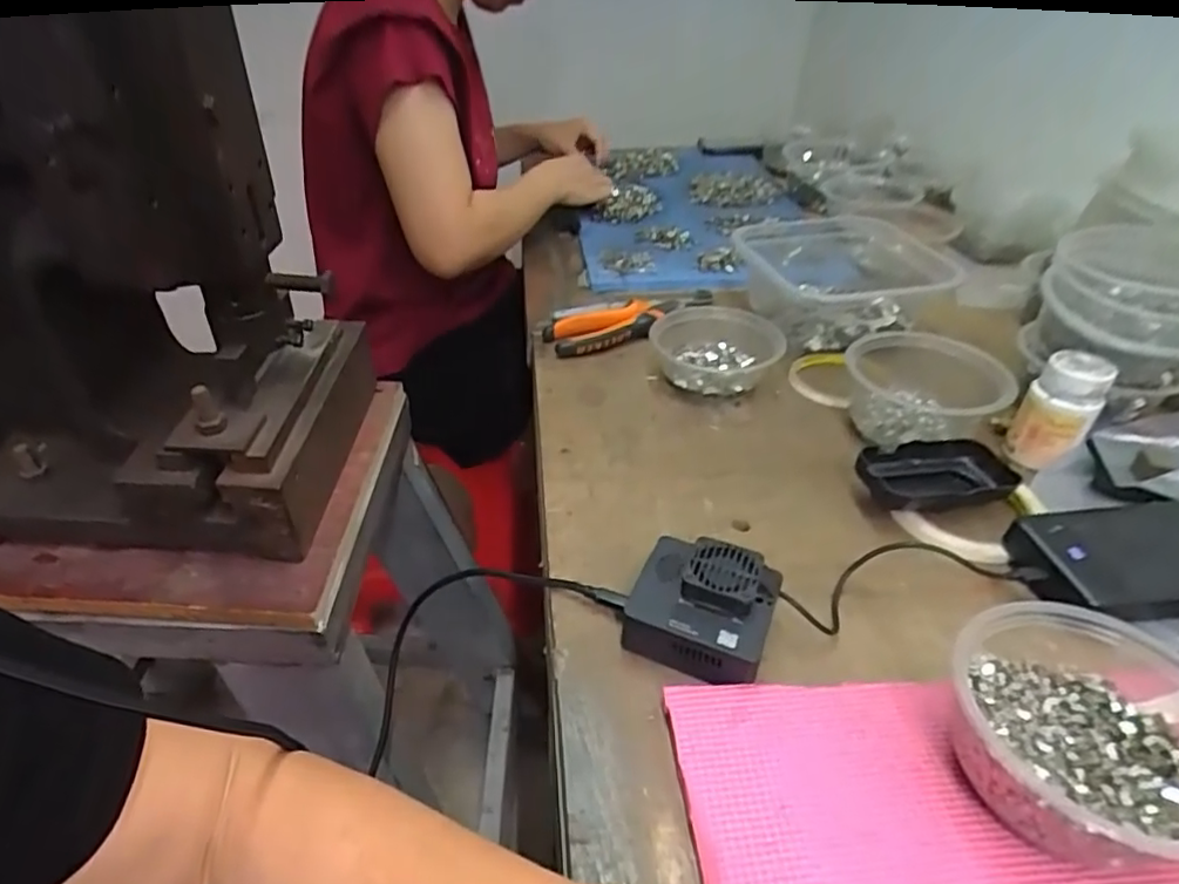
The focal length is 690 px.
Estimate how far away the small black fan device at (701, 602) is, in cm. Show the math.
Opposite edges: (626, 597), (766, 641)
True span ~ 8.6 cm
Span in the image = sqrt((766 - 626)**2 + (641 - 597)**2) = 147 px
Depth = focal length * true span / span in the image = 690 * 8.6 / 147 = 40.4 cm
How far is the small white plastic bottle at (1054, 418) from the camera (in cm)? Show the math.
Opposite edges: (1091, 353), (1023, 469)
True span ~ 9.9 cm
Span in the image = sqrt((1091 - 1023)**2 + (469 - 353)**2) = 134 px
Depth = focal length * true span / span in the image = 690 * 9.9 / 134 = 51.0 cm
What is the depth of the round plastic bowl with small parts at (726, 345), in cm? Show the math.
Opposite edges: (650, 342), (787, 342)
True span ~ 12.6 cm
Span in the image = 787 - 650 = 137 px
Depth = focal length * true span / span in the image = 690 * 12.6 / 137 = 63.5 cm
